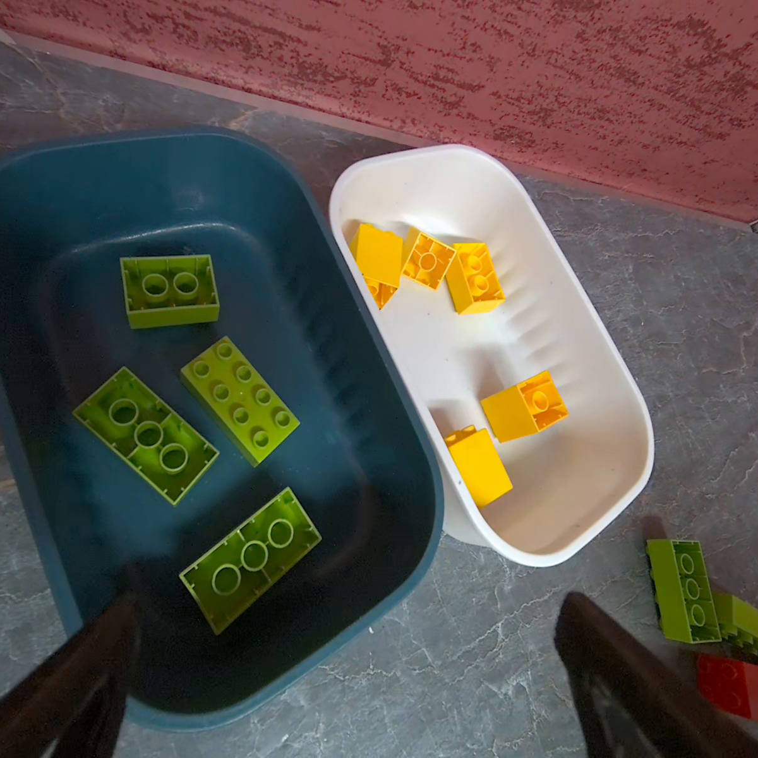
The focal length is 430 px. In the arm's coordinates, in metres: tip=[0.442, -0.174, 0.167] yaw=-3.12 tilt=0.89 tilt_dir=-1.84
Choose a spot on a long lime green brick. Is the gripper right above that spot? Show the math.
Long lime green brick: at (245, 564)
Where the gripper would land: (253, 588)
Error right in the picture ≈ -0.004 m
Error up in the picture ≈ 0.010 m
Picture right, in the arm's axes = (cos(yaw), sin(yaw)) = (cos(-3.12), sin(-3.12)) = (-1.000, -0.022)
Picture up, in the arm's axes = (-sin(yaw), cos(yaw)) = (0.022, -1.000)
Move = error right × picture right + error up × picture up = -0.004 × (-1.000, -0.022) + 0.010 × (0.022, -1.000) = (0.004, -0.010) m
Goal = tip + move = (0.442, -0.174) + (0.004, -0.010) = (0.446, -0.184) m
Distance to move = √(0.004² + (-0.010)²) = 0.011 m
Lined up (within 0.02 m)? 0.011 < 0.02, so yes
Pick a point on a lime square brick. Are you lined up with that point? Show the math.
Lime square brick: at (223, 383)
Where the gripper would land: (253, 588)
Error right in the picture ≈ -0.023 m
Error up in the picture ≈ 0.098 m
Picture right, in the arm's axes = (cos(yaw), sin(yaw)) = (cos(-3.12), sin(-3.12)) = (-1.000, -0.022)
Picture up, in the arm's axes = (-sin(yaw), cos(yaw)) = (0.022, -1.000)
Move = error right × picture right + error up × picture up = -0.023 × (-1.000, -0.022) + 0.098 × (0.022, -1.000) = (0.025, -0.097) m
Goal = tip + move = (0.442, -0.174) + (0.025, -0.097) = (0.467, -0.271) m
Distance to move = √(0.025² + (-0.097)²) = 0.100 m
Lined up (within 0.02 m)? 0.100 ≥ 0.02, so no
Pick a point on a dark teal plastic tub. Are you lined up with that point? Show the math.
Dark teal plastic tub: at (76, 203)
Where the gripper would land: (253, 588)
Error right in the picture ≈ -0.106 m
Error up in the picture ≈ 0.174 m
Picture right, in the arm's axes = (cos(yaw), sin(yaw)) = (cos(-3.12), sin(-3.12)) = (-1.000, -0.022)
Picture up, in the arm's axes = (-sin(yaw), cos(yaw)) = (0.022, -1.000)
Move = error right × picture right + error up × picture up = -0.106 × (-1.000, -0.022) + 0.174 × (0.022, -1.000) = (0.110, -0.172) m
Goal = tip + move = (0.442, -0.174) + (0.110, -0.172) = (0.552, -0.346) m
Distance to move = √(0.110² + (-0.172)²) = 0.204 m
Lined up (within 0.02 m)? 0.204 ≥ 0.02, so no
